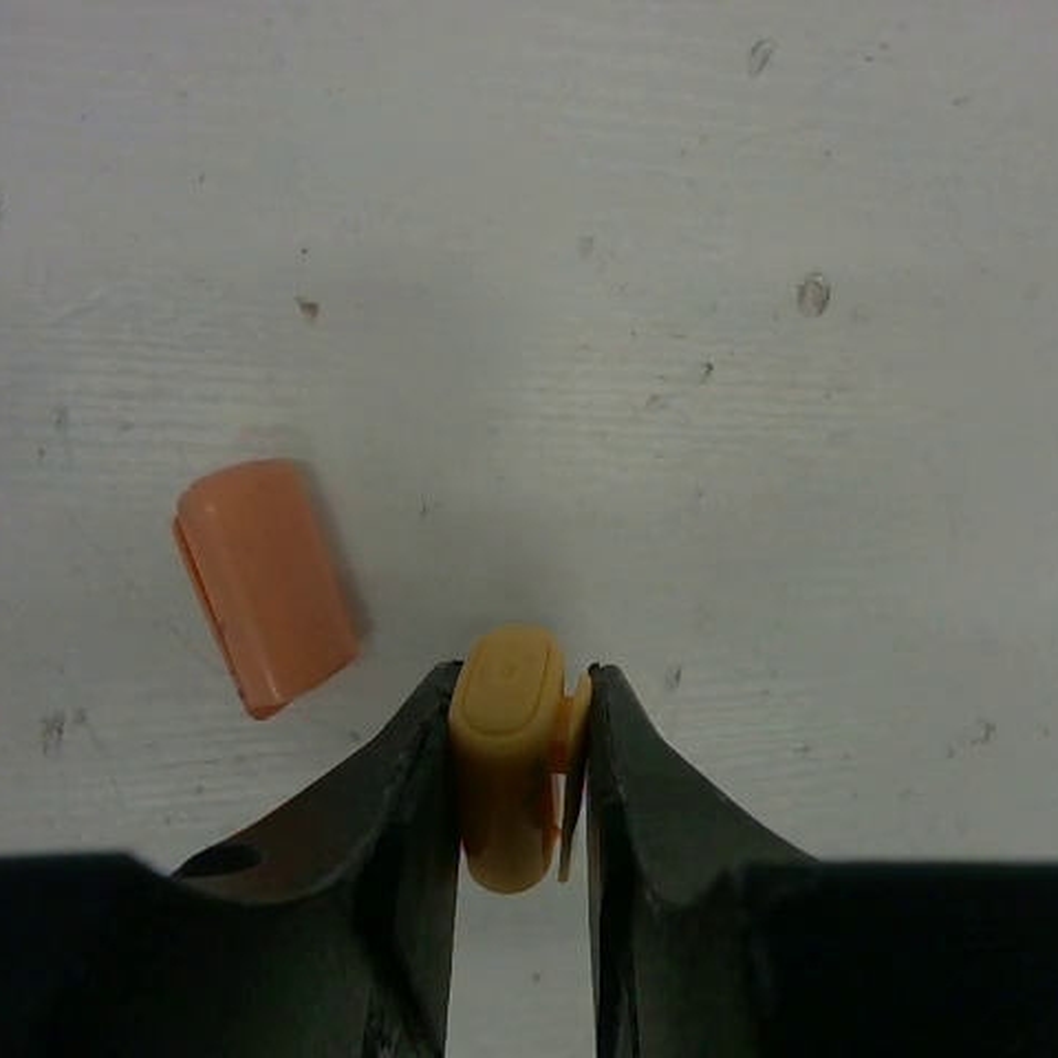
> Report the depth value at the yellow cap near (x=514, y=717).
~11.4 cm
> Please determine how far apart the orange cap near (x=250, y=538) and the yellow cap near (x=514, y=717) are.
~6.0 cm
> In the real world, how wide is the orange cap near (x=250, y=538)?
~2.3 cm
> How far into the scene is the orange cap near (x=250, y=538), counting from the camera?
~14.3 cm
